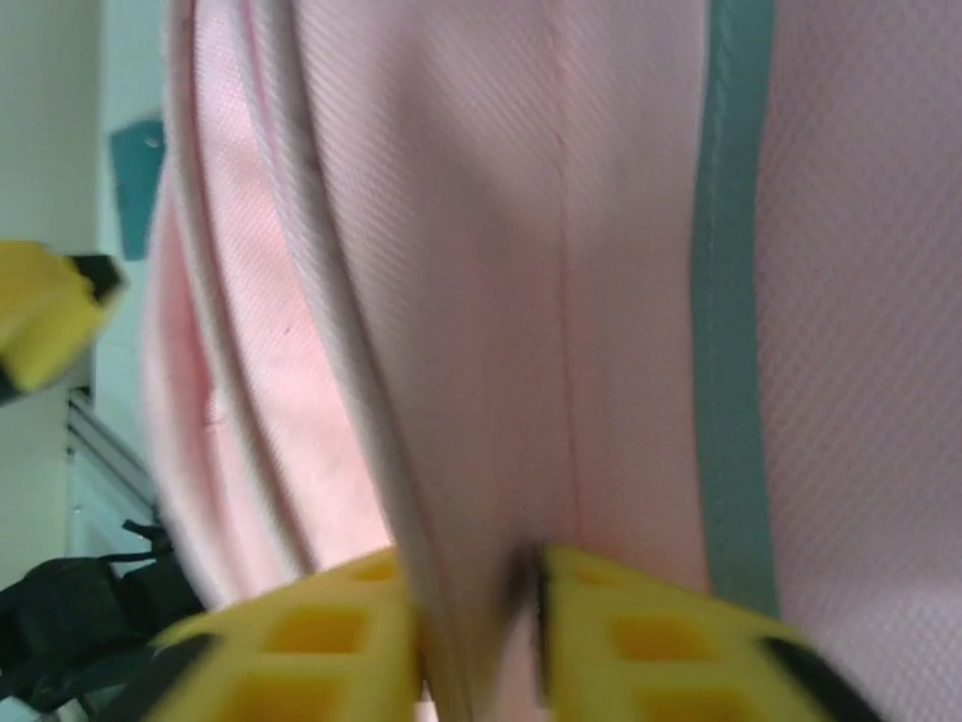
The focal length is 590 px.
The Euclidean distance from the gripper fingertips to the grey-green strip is 4.7 centimetres.
